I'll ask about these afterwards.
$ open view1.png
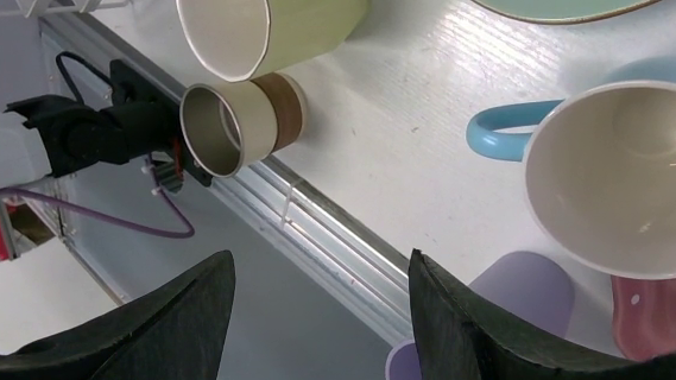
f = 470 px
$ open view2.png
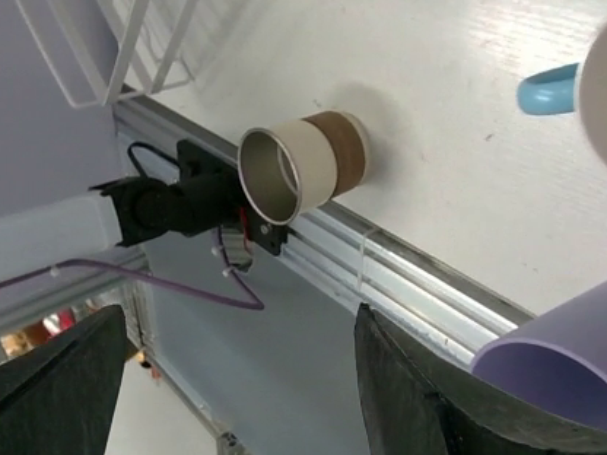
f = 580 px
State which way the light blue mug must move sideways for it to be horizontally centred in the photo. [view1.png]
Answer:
left
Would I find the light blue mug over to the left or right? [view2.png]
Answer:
right
